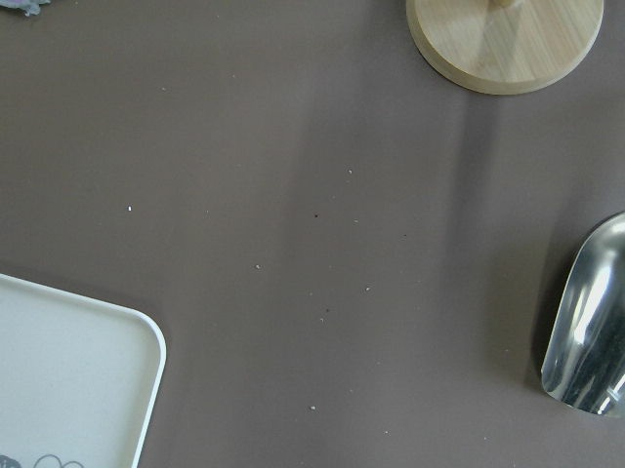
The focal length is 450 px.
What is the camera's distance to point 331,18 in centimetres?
37.0

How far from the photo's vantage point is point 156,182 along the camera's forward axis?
1.193 feet

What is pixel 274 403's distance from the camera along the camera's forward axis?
33.5 centimetres

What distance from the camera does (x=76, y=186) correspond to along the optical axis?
0.37 m

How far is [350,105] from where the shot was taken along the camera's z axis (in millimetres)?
360

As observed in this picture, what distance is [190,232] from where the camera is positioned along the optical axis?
14.03 inches

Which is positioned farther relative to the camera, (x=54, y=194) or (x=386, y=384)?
(x=54, y=194)

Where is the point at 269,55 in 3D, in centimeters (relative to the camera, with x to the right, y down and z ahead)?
(-3.7, -14.6, 37.0)

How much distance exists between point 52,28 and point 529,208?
0.42m

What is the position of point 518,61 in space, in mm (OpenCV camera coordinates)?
(155, -130, 342)

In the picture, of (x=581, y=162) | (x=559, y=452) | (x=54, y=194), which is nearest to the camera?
(x=559, y=452)

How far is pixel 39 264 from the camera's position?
1.189ft

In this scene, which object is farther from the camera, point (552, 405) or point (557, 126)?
point (557, 126)

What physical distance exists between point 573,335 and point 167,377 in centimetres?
29.2

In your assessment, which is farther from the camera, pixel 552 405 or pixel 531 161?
pixel 531 161

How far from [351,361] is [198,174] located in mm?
188

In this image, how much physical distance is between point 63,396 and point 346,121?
0.30 m

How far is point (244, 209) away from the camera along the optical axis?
355 millimetres

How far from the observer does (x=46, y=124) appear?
14.86 inches

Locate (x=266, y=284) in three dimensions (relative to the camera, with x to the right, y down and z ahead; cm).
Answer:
(-3.7, 4.0, 34.7)

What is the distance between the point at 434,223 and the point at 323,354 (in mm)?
129

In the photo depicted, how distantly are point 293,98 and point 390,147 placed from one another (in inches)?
3.44

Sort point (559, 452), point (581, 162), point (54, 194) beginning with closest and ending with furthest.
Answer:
point (559, 452), point (581, 162), point (54, 194)
